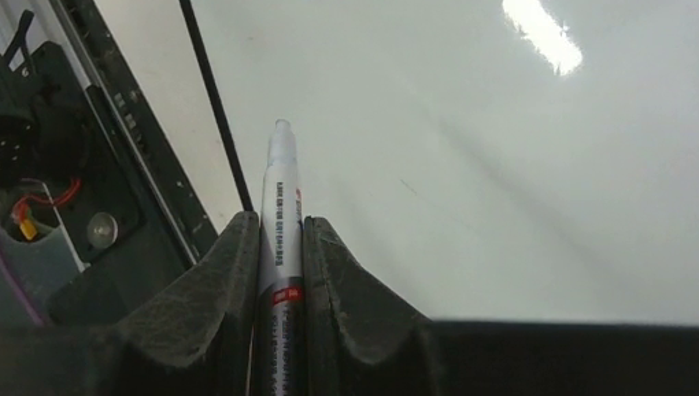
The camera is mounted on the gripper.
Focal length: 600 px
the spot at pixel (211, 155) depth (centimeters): 46
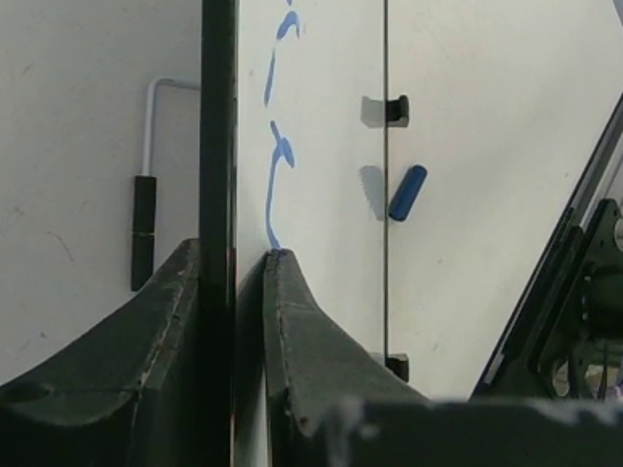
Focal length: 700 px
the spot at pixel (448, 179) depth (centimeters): 49
